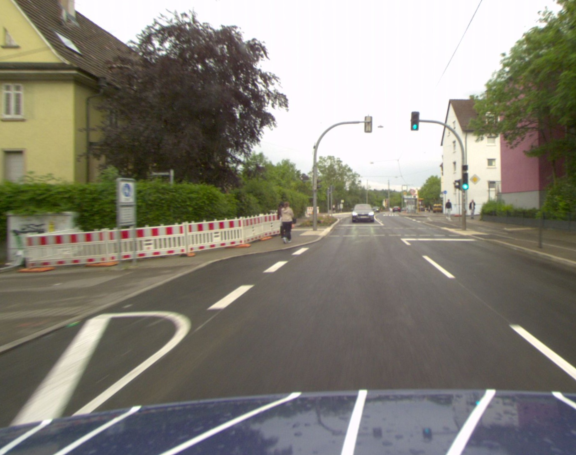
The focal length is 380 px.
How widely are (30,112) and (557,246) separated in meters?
23.0

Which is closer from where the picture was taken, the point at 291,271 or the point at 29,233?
the point at 291,271

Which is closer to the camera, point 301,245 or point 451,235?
point 301,245

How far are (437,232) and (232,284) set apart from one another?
13.5 metres

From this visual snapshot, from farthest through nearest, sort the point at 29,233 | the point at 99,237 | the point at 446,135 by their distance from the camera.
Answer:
the point at 446,135
the point at 29,233
the point at 99,237

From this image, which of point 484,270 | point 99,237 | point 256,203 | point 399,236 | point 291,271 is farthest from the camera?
point 256,203

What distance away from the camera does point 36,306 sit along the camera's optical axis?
330 inches

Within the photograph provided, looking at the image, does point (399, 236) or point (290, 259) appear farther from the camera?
point (399, 236)

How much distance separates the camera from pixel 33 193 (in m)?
14.6

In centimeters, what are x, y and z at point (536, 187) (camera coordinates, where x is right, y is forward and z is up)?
(1510, 2024, 235)

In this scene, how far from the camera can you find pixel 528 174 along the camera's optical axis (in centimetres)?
2136

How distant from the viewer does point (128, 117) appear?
17.5 meters

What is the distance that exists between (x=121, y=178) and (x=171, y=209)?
450 centimetres

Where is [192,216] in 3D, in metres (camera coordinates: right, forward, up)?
(-3.45, 15.82, 0.49)

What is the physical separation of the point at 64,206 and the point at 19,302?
6.39 metres

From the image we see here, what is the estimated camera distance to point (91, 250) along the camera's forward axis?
1472 cm

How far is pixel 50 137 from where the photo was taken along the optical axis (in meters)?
19.6

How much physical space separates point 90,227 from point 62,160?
6.78 metres

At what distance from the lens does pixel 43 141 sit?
19632 mm

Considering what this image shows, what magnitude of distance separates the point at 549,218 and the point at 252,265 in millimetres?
15907

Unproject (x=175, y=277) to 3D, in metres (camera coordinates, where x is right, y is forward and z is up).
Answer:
(-2.56, 10.02, -1.18)

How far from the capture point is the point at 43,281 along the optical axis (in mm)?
11520

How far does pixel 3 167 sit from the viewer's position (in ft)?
66.1
